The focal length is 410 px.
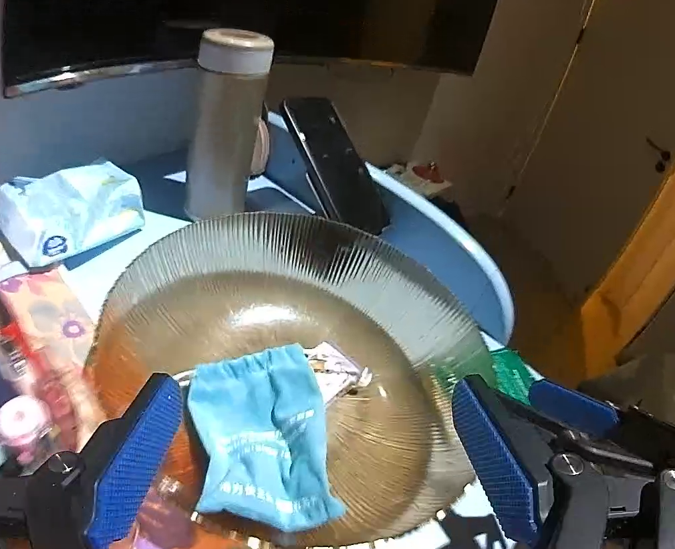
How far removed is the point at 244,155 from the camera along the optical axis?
403mm

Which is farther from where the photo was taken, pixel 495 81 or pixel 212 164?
pixel 495 81

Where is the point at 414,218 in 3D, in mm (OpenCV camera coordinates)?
(84, -60, 436)

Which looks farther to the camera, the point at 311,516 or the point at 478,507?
the point at 478,507

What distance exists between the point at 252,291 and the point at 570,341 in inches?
76.15

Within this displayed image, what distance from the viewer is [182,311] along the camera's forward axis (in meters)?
0.31

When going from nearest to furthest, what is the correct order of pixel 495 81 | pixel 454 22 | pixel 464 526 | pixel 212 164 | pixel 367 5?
pixel 464 526 < pixel 212 164 < pixel 367 5 < pixel 454 22 < pixel 495 81

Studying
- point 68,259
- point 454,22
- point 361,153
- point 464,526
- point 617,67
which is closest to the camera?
point 464,526

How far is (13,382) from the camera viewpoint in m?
0.11

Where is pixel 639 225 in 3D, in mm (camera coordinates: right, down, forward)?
(1617, -252, 1745)

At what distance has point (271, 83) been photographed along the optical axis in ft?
1.94

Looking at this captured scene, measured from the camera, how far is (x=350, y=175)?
1.379 feet

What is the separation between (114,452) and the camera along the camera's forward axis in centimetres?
7.3

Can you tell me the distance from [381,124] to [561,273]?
5.910ft

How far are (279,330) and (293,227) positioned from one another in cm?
9.4

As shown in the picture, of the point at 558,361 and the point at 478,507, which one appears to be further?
the point at 558,361

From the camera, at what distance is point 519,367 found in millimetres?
391

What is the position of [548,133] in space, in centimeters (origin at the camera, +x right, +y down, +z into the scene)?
(125.2, -82.0, 208.7)

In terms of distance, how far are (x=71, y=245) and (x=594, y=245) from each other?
2.39 m

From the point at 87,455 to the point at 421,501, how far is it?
0.23 m

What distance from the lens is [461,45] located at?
0.78 metres

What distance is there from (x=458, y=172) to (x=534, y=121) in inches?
34.14

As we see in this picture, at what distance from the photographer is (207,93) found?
1.126 ft
